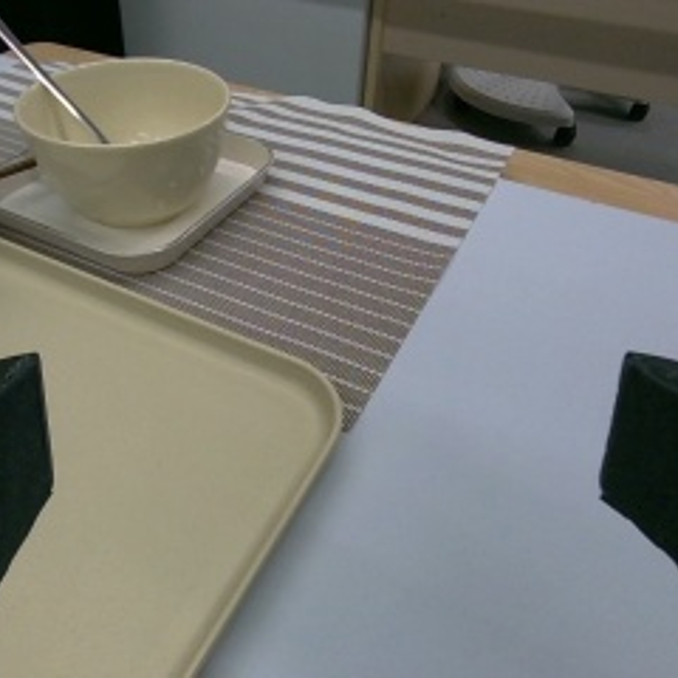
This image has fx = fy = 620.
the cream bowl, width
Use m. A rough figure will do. 0.10 metres
